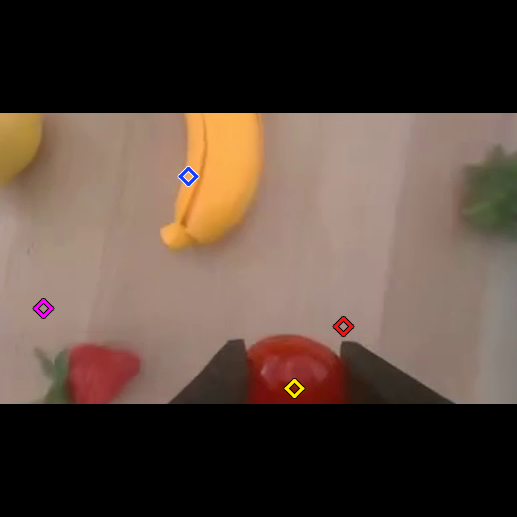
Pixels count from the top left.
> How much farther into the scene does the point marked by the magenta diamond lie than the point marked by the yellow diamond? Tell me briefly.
The gap is 11.8 cm.
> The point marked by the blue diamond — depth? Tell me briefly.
I'd estimate 19.9 cm.
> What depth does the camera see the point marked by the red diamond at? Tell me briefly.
It's about 21.2 cm away.
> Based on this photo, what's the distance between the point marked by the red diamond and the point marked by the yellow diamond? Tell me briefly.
About 12.5 cm, straight-line.
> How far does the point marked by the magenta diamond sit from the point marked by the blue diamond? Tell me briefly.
Roughly 9.8 cm.
